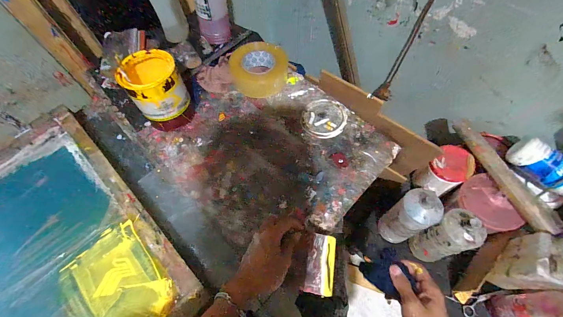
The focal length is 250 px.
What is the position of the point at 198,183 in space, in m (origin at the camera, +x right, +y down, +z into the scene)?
(-0.171, 0.052, 0.516)

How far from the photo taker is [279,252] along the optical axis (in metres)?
0.45

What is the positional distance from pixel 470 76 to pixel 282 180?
55.2 cm

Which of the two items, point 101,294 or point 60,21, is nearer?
point 101,294

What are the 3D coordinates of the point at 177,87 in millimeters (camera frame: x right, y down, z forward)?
(-211, -144, 510)

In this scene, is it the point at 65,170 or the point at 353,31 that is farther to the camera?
the point at 353,31

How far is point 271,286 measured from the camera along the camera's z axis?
1.395 feet

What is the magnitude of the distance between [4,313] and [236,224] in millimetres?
386

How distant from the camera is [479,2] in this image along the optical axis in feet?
1.73

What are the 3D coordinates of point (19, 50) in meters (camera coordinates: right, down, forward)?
(-0.610, -0.252, 0.585)

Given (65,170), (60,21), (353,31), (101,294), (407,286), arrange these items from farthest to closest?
(353,31) → (60,21) → (65,170) → (101,294) → (407,286)

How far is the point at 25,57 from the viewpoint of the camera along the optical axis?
1.937ft

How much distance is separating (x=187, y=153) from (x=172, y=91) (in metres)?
0.13

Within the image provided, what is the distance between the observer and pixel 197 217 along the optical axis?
0.48 m

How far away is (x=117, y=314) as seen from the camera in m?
0.40

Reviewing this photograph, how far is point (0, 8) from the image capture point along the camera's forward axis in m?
0.53

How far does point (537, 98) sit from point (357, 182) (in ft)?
1.51

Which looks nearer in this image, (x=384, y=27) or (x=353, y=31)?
(x=384, y=27)

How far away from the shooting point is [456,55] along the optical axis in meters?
0.62

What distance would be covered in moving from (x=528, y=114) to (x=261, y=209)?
661 millimetres

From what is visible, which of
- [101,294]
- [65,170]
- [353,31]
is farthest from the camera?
[353,31]

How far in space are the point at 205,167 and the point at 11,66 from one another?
52.3cm

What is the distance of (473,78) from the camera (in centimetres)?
63.5
